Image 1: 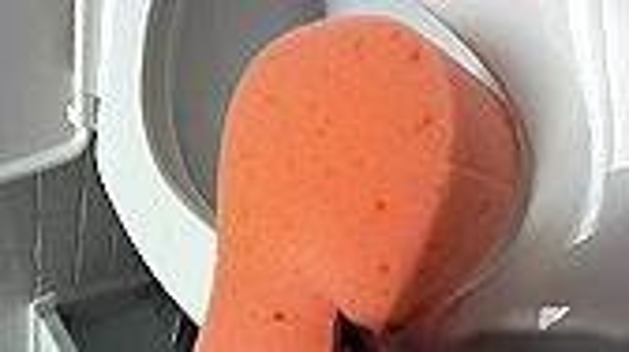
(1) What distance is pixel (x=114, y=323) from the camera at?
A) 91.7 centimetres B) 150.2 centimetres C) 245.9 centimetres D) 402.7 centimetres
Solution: A
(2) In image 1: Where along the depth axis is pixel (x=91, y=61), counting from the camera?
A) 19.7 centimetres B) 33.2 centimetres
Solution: B
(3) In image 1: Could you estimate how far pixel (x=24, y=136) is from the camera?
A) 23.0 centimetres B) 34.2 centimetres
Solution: B
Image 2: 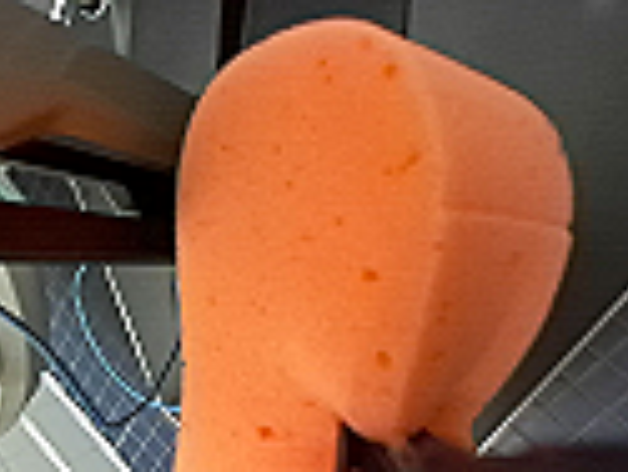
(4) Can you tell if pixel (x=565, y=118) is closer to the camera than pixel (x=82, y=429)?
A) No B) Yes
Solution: B
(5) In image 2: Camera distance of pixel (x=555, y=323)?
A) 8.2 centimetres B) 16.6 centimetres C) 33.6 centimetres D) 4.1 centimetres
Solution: C
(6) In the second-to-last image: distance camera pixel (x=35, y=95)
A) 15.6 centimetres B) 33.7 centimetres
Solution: B
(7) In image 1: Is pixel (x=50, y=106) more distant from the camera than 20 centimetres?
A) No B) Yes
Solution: B
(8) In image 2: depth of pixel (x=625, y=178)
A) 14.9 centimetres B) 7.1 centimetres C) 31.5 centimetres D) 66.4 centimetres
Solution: C
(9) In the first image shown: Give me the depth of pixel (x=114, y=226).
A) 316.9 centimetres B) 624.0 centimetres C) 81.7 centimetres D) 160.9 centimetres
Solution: C
